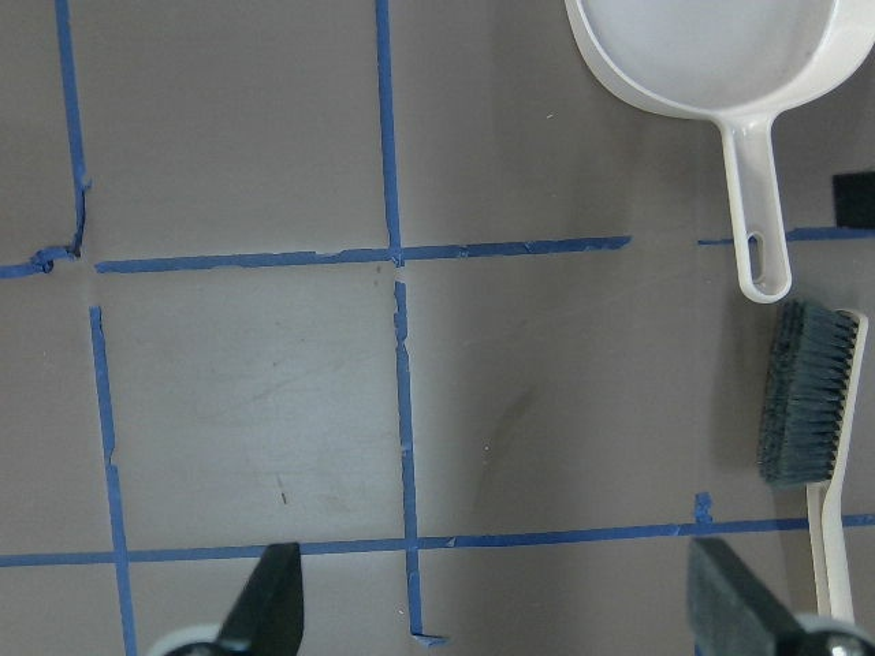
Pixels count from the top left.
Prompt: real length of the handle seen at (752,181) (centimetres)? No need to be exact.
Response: About 13 cm.

